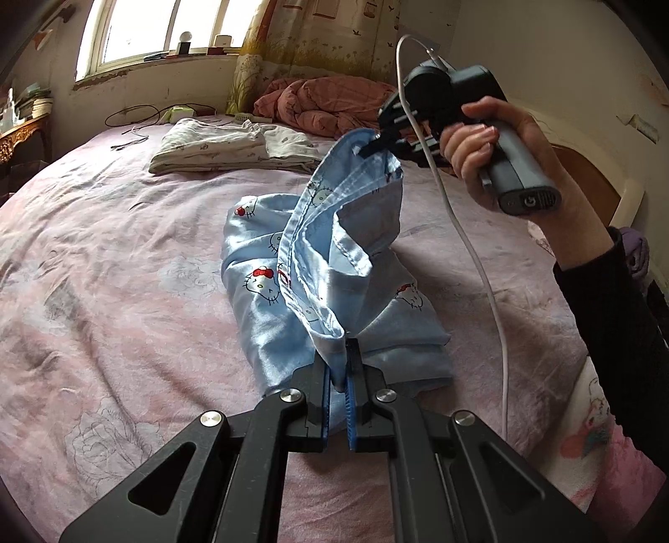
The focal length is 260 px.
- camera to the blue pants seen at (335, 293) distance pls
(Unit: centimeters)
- ~13 cm.
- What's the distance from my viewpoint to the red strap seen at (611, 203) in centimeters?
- No red strap visible.
